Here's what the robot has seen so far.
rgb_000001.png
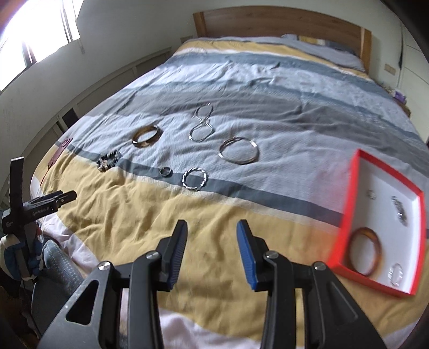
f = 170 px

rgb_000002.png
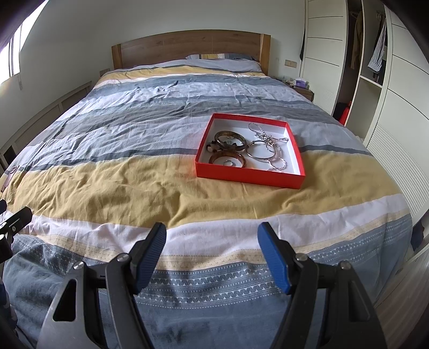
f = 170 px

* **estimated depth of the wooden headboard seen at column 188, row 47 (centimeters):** 137.2
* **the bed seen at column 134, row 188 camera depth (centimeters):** 27.6
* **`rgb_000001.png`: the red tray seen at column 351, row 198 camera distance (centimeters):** 16.4
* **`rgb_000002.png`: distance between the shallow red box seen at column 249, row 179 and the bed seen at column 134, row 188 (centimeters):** 21.0
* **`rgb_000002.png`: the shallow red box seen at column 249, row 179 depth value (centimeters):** 29.1
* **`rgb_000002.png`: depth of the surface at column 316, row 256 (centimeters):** 18.1
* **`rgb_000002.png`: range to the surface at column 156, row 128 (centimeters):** 44.3
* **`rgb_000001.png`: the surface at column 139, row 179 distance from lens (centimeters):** 28.5
